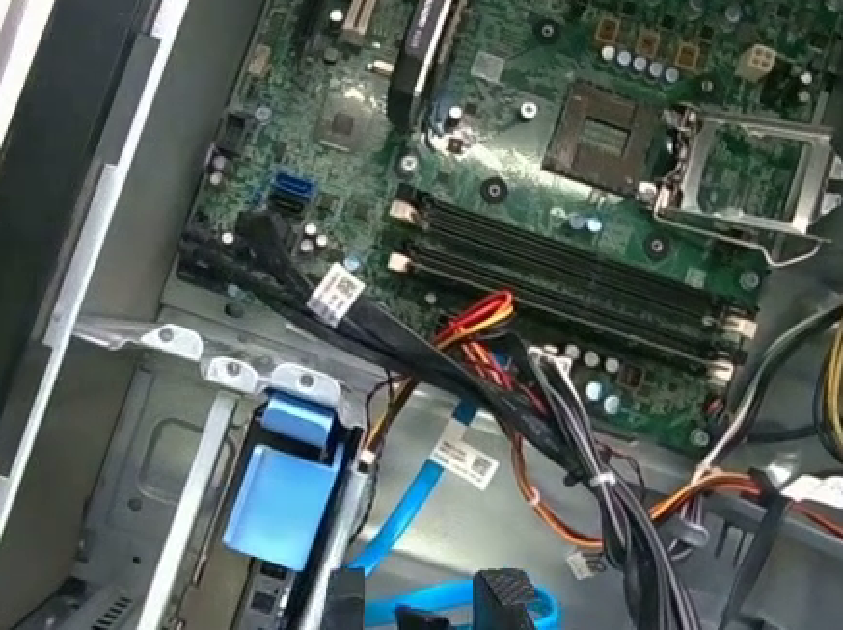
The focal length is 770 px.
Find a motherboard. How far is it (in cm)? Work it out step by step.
Pixel: (537, 76)
Opposite edges: (267, 9), (823, 213)
Size in the image = √((823 − 267)² + (213 − 9)²) = 592 px
Physical size ≈ 24.9 cm
Depth = focal length × physical size / size in the image = 770 × 24.9 / 592 = 32.4 cm
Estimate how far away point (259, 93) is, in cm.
33.1
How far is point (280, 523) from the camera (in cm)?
18.7
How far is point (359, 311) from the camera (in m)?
0.257
